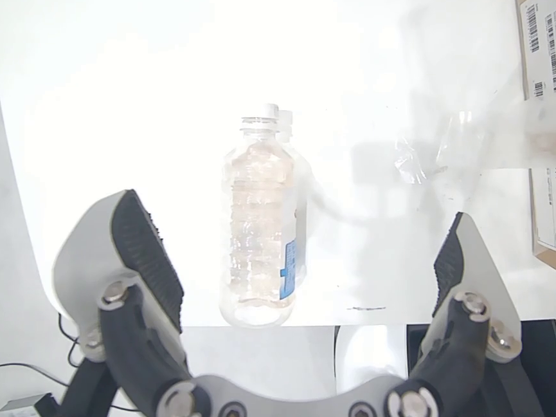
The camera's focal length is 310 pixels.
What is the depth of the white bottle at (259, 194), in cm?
24.8
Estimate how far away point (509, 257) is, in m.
0.28
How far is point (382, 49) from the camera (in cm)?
25.6
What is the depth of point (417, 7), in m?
0.25
